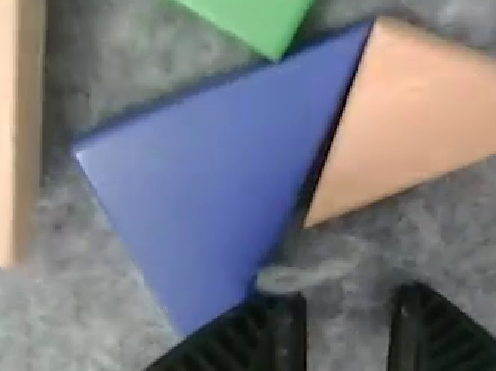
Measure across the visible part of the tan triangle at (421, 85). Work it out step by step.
Physical size ≈ 2.6 cm
Edge pixels: (396, 19), (454, 170)
Size in the image = √((454 − 396)² + (170 − 19)²) = 162 px
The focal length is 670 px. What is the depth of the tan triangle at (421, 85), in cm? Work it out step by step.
Depth = focal length × physical size ÷ size in the image = 670 × 2.6 ÷ 162 = 10.8 cm
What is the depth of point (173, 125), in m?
0.108
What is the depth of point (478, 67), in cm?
10.5
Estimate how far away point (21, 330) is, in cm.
13.0
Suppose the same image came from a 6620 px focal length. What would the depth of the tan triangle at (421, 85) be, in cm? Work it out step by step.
Depth = focal length × physical size ÷ size in the image = 6620 × 2.6 ÷ 162 = 106.2 cm
